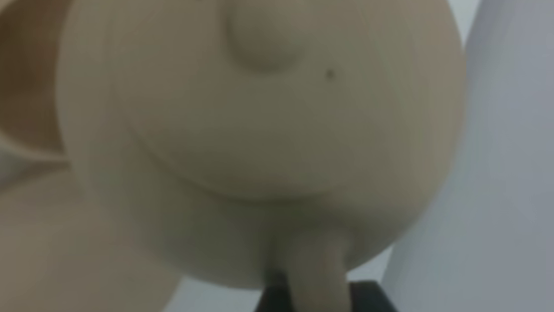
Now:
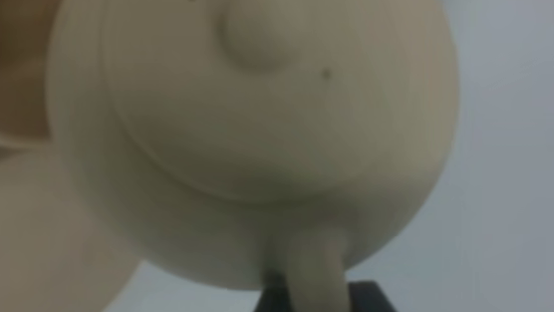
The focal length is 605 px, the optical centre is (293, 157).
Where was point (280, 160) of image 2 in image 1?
[261, 155]
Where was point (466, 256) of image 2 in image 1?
[522, 292]
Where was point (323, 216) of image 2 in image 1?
[304, 210]
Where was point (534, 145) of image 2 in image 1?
out of view
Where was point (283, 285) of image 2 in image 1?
on the gripper
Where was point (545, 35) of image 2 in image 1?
out of view
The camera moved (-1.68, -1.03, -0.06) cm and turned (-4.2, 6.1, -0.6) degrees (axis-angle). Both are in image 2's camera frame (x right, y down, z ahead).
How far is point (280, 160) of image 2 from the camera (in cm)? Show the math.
Same point in image 1: (261, 155)
Lens distortion: small
With the camera's turn undone = (261, 155) rotated by (4.2, -6.1, 0.6) degrees = (196, 110)
Disparity in x = 196 − 280 = -84 px
Pixels from centre = 196 − 293 = -97 px
Depth = (focal length × move right − pixels from centre × move ahead) ÷ disparity = (605 × (-1.68) − (-97) × (-0.06)) ÷ (-84) = (-1016.4 − 5.82) ÷ (-84) = -1022.22 ÷ (-84) = 12.2 cm
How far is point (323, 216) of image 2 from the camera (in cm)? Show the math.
Same point in image 1: (304, 210)
Lens distortion: small
With the camera's turn undone = (304, 210) rotated by (4.2, -6.1, 0.6) degrees = (239, 165)
Disparity in x = 239 − 323 = -84 px
Pixels from centre = 239 − 293 = -54 px
Depth = (focal length × move right − pixels from centre × move ahead) ÷ disparity = (605 × (-1.68) − (-54) × (-0.06)) ÷ (-84) = (-1016.4 − 3.24) ÷ (-84) = -1019.64 ÷ (-84) = 12.1 cm
